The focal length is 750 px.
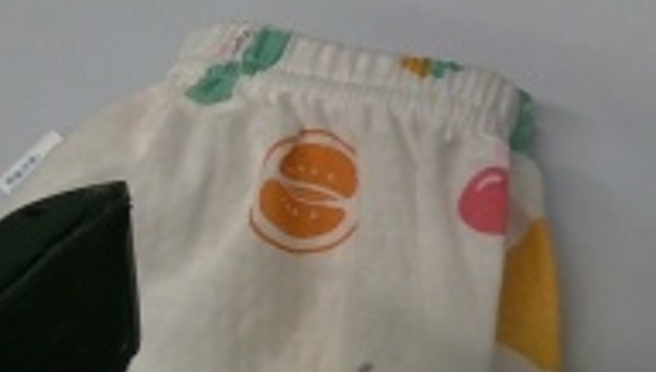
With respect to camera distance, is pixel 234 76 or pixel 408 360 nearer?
pixel 408 360

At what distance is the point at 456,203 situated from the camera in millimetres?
145

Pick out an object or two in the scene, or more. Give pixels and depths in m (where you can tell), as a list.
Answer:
- garment (353, 305): 0.149 m
- small white label (29, 158)

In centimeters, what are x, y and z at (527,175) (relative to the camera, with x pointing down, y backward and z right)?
(-0.2, -16.0, 4.4)

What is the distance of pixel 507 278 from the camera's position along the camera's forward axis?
0.490ft

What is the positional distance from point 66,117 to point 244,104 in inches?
3.36

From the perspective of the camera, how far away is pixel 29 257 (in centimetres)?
6.9

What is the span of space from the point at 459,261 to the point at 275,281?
0.127 ft

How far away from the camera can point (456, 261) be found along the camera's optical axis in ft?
0.46

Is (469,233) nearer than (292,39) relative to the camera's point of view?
Yes

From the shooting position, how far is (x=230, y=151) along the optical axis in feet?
0.53

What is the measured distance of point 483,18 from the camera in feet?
0.66

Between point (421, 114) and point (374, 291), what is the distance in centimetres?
3.8

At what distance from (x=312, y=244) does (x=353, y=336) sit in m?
0.02

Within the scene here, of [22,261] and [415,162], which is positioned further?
[415,162]

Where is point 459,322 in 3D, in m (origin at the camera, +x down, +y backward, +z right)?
(0.026, -0.138, 0.025)

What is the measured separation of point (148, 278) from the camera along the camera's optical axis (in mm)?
163

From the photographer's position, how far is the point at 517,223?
154mm
